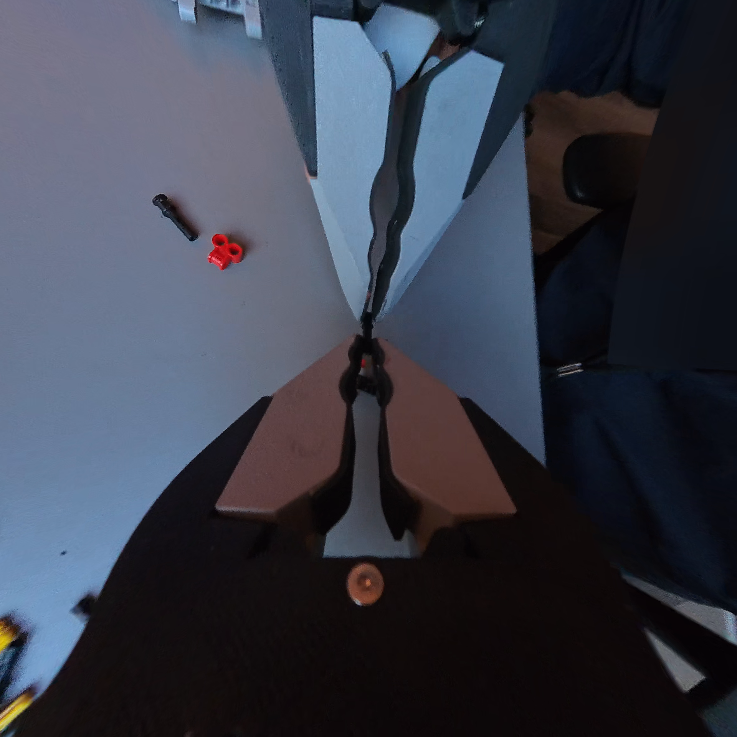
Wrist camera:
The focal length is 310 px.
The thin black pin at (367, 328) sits 0.150 metres from the camera.
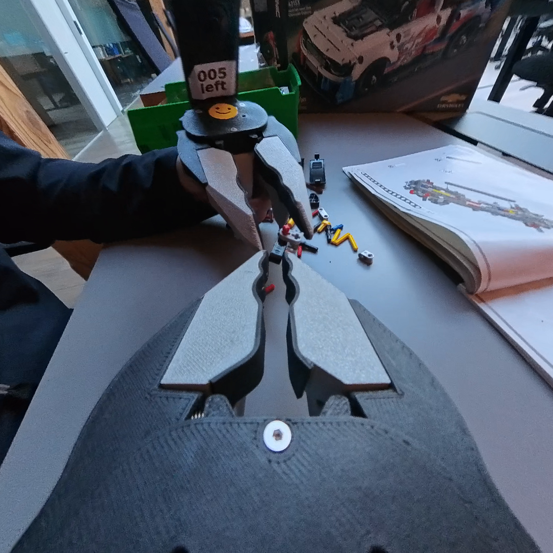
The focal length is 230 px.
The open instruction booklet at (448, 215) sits 0.231 metres from the camera.
